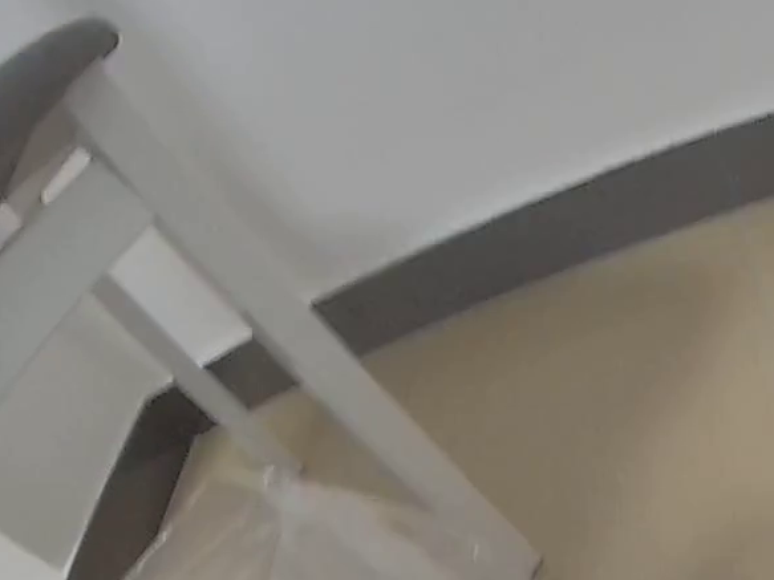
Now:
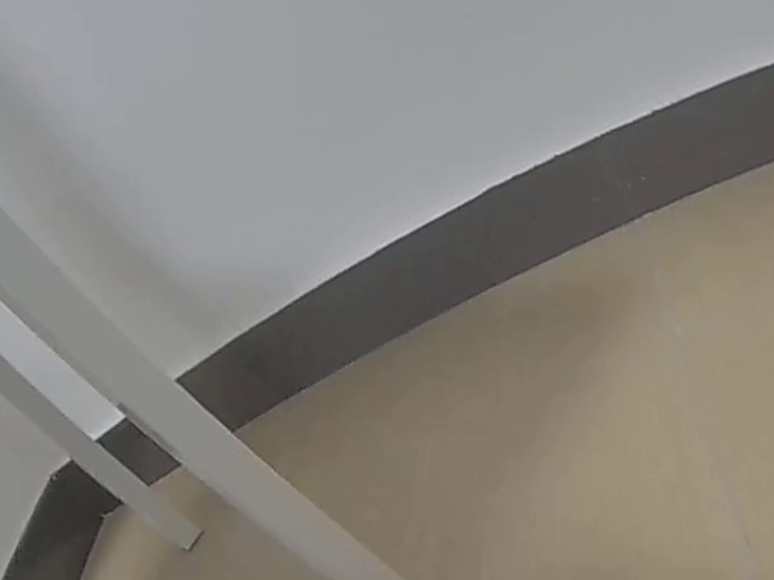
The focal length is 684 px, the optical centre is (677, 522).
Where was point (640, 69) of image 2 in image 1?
[762, 71]
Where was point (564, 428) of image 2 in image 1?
[671, 408]
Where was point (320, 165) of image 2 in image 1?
[448, 130]
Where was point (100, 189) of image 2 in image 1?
[227, 132]
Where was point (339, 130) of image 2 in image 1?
[470, 100]
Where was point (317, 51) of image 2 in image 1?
[457, 23]
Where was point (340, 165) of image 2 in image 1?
[467, 132]
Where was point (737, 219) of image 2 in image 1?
out of view
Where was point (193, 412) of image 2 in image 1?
[370, 385]
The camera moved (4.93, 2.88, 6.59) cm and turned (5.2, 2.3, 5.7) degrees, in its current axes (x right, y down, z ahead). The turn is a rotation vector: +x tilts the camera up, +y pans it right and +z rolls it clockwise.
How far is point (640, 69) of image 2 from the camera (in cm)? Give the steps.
In image 1: (762, 71)
Lens distortion: too large to triangulate
Depth ≈ 54.1 cm
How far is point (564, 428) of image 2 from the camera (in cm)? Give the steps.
In image 1: (671, 408)
Lens distortion: small
Corrected for the turn = (671, 408) rotated by (-5.2, -2.3, -5.7) degrees = (636, 473)
Disparity in x = 636 − 564 = 72 px
Pixels from centre = 636 − 677 = -41 px
Depth = (focal length × move right − pixels from centre × move ahead) / disparity = (684 × 4.93 − (-41) × 6.59) / 72 = (3372.12 − (-270.19)) / 72 = 3642.31 / 72 = 50.6 cm
